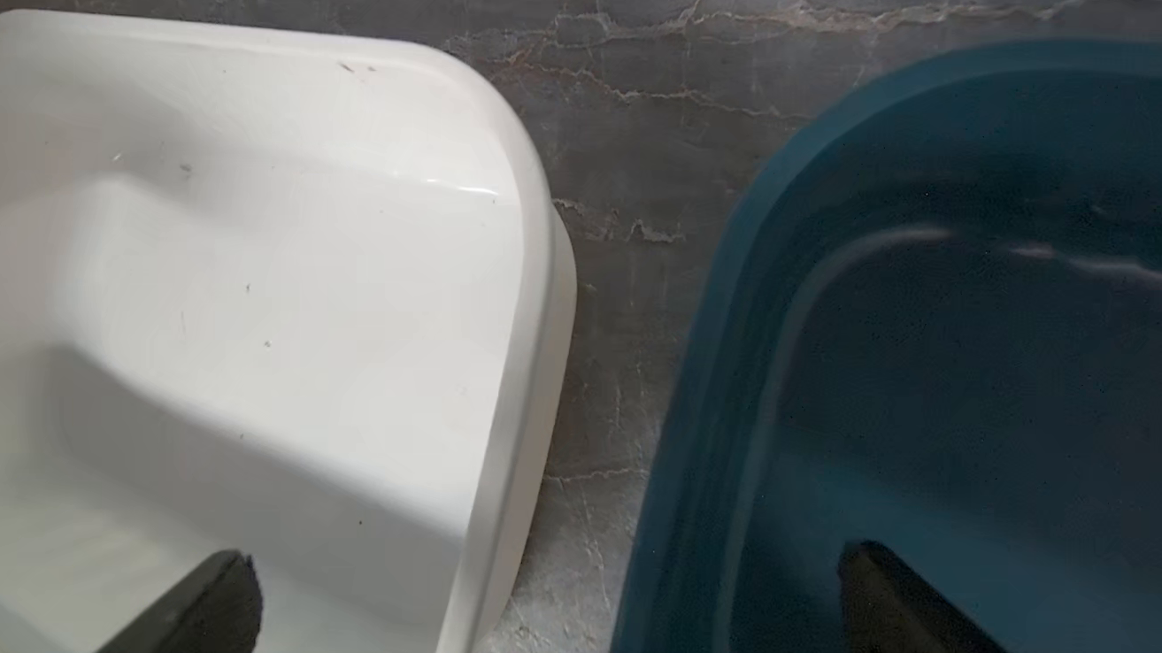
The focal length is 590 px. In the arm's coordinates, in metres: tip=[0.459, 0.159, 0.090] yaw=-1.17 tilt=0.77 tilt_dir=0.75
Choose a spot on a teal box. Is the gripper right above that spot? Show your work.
Teal box: pixel (1084, 387)
Spot straight below the gripper: (631, 525)
Gap right in the image ≈ 0.106 m
Gap up in the image ≈ 0.033 m
Image right, in the arm's axes = (cos(yaw), sin(yaw)) = (cos(-1.17), sin(-1.17)) = (0.390, -0.921)
Image up, in the arm's axes = (-sin(yaw), cos(yaw)) = (0.921, 0.390)
Move = gap right × image right + gap up × image up = 0.106 × (0.390, -0.921) + 0.033 × (0.921, 0.390) = (0.072, -0.085) m
Target = tip + move = (0.459, 0.159) + (0.072, -0.085) = (0.531, 0.074) m
Length of the move = √(0.072² + (-0.085)²) = 0.111 m
Lined up (within 0.02 m)? 0.111 ≥ 0.02, so no
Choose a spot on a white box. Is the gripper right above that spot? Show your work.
White box: pixel (534, 260)
Spot straight below the gripper: (631, 525)
Gap right in the image ≈ -0.006 m
Gap up in the image ≈ 0.055 m
Image right, in the arm's axes = (cos(yaw), sin(yaw)) = (cos(-1.17), sin(-1.17)) = (0.390, -0.921)
Image up, in the arm's axes = (-sin(yaw), cos(yaw)) = (0.921, 0.390)
Move = gap right × image right + gap up × image up = -0.006 × (0.390, -0.921) + 0.055 × (0.921, 0.390) = (0.048, 0.027) m
Target = tip + move = (0.459, 0.159) + (0.048, 0.027) = (0.507, 0.186) m
Length of the move = √(0.048² + 0.027²) = 0.055 m
Lined up (within 0.02 m)? 0.055 ≥ 0.02, so no
